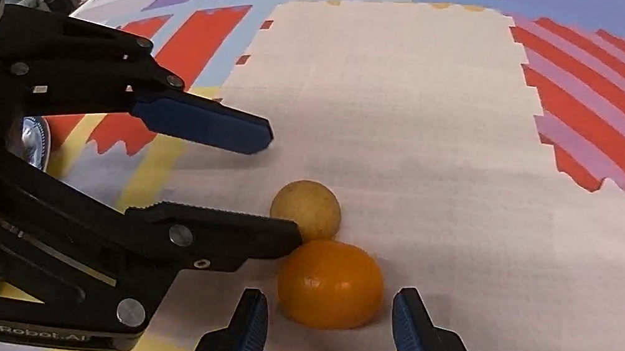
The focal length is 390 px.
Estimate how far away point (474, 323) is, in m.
0.127
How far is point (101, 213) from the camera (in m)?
0.084
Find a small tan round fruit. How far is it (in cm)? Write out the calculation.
Location: (307, 208)
Endpoints: (281, 188), (337, 232)
Size in the image = √((337 − 281)² + (232 − 188)²) = 71 px
True size ≈ 2.7 cm
Depth = focal length × true size / size in the image = 390 × 2.7 / 71 = 14.8 cm
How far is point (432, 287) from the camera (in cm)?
13.8
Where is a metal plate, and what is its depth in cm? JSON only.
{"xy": [31, 138], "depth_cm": 21.9}
